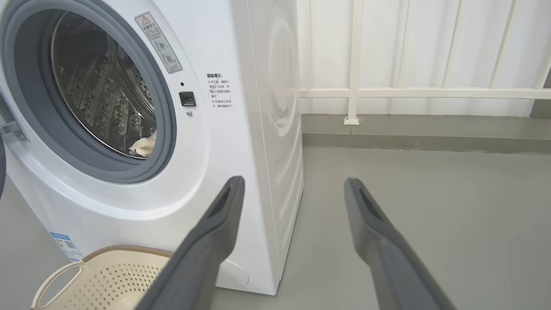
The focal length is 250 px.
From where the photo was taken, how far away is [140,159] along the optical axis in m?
0.528

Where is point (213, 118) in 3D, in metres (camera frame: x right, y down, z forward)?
(-0.086, -0.051, 0.347)

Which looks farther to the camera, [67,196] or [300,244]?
[300,244]

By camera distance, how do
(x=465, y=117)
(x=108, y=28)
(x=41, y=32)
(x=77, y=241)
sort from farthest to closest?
(x=465, y=117) > (x=77, y=241) > (x=41, y=32) > (x=108, y=28)

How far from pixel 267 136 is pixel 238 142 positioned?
67 mm

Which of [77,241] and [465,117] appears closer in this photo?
[77,241]

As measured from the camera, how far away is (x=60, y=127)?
0.486 metres

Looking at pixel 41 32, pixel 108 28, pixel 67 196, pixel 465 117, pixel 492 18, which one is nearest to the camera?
pixel 108 28

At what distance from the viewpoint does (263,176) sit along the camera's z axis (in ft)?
1.328

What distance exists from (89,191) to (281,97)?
1.415 feet

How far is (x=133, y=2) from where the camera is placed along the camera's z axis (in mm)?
303

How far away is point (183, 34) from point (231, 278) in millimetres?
460

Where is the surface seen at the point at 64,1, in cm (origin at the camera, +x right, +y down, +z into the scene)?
(-27.8, -20.1, 31.7)

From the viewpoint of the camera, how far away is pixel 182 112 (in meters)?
0.375

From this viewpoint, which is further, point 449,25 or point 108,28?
point 449,25

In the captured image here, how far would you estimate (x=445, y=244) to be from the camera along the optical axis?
0.616 meters

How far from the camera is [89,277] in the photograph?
53.2 centimetres

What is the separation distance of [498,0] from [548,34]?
264 millimetres

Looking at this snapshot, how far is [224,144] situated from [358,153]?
2.638 ft

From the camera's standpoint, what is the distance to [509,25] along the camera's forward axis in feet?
2.687

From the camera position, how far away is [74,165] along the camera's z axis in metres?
0.490

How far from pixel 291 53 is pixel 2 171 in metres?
0.596

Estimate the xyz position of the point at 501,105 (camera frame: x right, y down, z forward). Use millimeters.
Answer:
(1015, -218, 1055)
